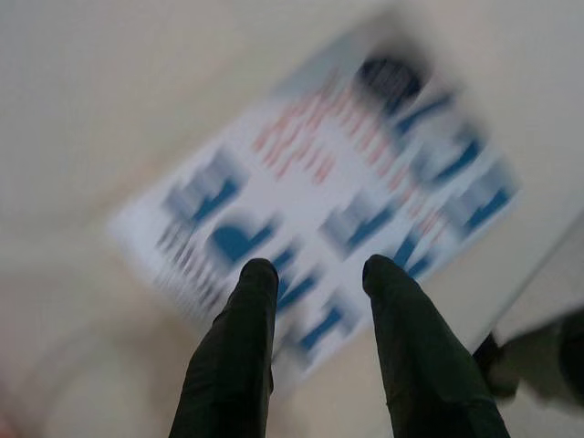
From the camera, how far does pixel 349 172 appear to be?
0.23 metres

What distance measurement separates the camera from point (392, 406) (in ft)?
0.24

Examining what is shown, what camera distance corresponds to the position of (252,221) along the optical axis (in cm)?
23.4

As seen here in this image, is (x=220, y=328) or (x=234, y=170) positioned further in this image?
(x=234, y=170)

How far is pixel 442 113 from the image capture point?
22.9 centimetres

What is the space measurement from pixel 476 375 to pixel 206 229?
19.6 cm

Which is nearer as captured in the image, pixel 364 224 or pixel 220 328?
pixel 220 328

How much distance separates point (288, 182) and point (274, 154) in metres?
0.02

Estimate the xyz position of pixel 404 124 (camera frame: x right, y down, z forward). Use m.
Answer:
(0.068, -0.059, 0.229)

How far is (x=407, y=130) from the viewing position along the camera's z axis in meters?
0.23

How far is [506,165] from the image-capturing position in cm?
22.5

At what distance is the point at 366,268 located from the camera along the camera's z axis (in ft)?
0.34

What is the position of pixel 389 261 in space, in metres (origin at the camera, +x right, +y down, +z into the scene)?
(0.025, 0.011, 0.097)

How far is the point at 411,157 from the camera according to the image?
0.23 metres

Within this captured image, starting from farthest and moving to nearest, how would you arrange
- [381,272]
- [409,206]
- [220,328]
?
1. [409,206]
2. [381,272]
3. [220,328]

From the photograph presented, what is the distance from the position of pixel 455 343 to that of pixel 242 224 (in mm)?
179

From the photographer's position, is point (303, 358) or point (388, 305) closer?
point (388, 305)

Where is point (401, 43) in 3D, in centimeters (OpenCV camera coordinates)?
(6.8, -11.3, 23.6)

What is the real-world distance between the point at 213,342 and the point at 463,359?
0.04 metres

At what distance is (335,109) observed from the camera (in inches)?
9.15

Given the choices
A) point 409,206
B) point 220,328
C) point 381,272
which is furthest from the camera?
point 409,206

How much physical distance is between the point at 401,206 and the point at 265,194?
0.275 feet

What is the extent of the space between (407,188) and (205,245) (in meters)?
0.13
